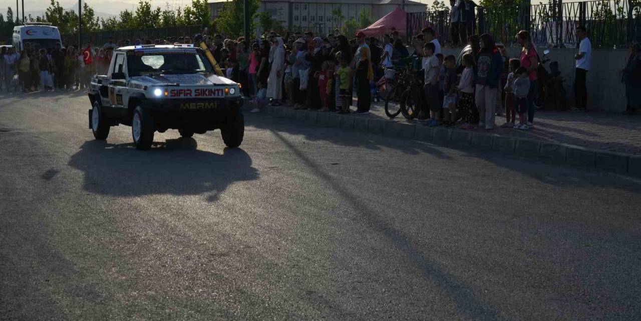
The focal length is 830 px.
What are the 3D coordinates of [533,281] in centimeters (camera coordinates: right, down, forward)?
(139, 79, 539)

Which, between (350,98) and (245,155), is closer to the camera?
(245,155)

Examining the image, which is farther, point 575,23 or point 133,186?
point 575,23

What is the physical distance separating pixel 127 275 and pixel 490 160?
7482 mm

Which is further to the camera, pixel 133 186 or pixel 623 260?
pixel 133 186

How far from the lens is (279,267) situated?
5734 millimetres

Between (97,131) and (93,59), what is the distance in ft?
75.1

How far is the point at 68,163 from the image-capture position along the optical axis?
37.6 ft

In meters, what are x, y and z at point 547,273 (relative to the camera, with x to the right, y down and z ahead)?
(1.54, 0.76, 5.60)

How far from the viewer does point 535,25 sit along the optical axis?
2086 cm

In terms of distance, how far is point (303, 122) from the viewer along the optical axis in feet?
62.0

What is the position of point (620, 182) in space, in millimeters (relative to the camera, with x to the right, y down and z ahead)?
(3647, 265, 10031)

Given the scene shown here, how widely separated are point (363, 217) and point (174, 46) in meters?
7.55

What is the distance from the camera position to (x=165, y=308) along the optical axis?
484cm

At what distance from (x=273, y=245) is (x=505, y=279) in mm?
1859

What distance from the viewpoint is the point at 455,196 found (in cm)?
873

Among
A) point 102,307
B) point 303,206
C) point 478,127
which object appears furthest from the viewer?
point 478,127

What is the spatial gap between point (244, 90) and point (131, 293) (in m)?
19.5

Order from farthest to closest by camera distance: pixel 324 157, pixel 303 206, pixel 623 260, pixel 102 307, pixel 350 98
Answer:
pixel 350 98 > pixel 324 157 > pixel 303 206 > pixel 623 260 > pixel 102 307

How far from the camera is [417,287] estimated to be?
17.2 ft

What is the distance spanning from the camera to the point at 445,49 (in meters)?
23.7

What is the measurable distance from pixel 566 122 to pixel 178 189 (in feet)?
30.8

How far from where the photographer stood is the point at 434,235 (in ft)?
22.2
